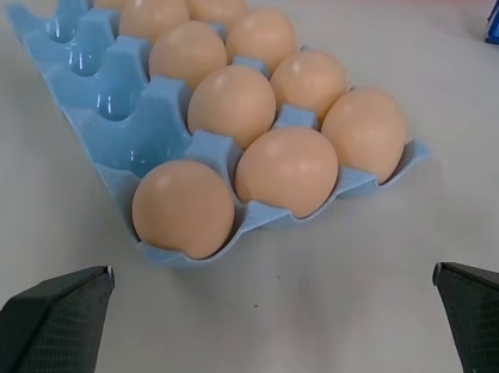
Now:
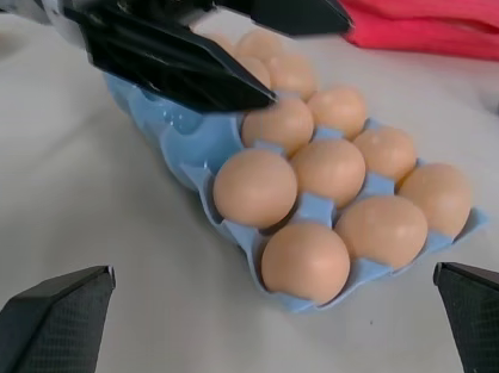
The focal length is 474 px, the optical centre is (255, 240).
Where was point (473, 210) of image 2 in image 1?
[410, 143]
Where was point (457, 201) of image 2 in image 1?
[388, 133]
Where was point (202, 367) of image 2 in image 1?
hidden
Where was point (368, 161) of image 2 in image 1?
[283, 91]
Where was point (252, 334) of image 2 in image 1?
[131, 294]
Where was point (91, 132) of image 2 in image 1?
out of view
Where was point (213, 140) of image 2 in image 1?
[115, 80]
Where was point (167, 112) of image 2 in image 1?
[72, 54]
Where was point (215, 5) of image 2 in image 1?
out of view
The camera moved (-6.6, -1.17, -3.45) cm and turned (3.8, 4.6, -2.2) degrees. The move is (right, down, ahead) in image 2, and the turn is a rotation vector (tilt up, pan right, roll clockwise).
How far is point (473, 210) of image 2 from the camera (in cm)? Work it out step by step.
In image 1: (410, 143)
Lens distortion: small
With the camera's turn undone = (410, 143) rotated by (-3.8, -4.6, 2.2) degrees = (370, 182)
Disparity in x = 370 − 473 = -103 px
Pixels from centre = 370 − 255 = 115 px
Depth = (focal length × move right − pixels from centre × move ahead) ÷ disparity = (474 × (-6.6) − 115 × (-3.45)) ÷ (-103) = (-3128.4 − (-396.75)) ÷ (-103) = -2731.65 ÷ (-103) = 26.5 cm
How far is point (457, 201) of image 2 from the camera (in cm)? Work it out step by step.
In image 1: (388, 133)
Lens distortion: small
With the camera's turn undone = (388, 133) rotated by (-3.8, -4.6, 2.2) degrees = (350, 172)
Disparity in x = 350 − 457 = -107 px
Pixels from centre = 350 − 255 = 95 px
Depth = (focal length × move right − pixels from centre × move ahead) ÷ disparity = (474 × (-6.6) − 95 × (-3.45)) ÷ (-107) = (-3128.4 − (-327.75)) ÷ (-107) = -2800.65 ÷ (-107) = 26.2 cm
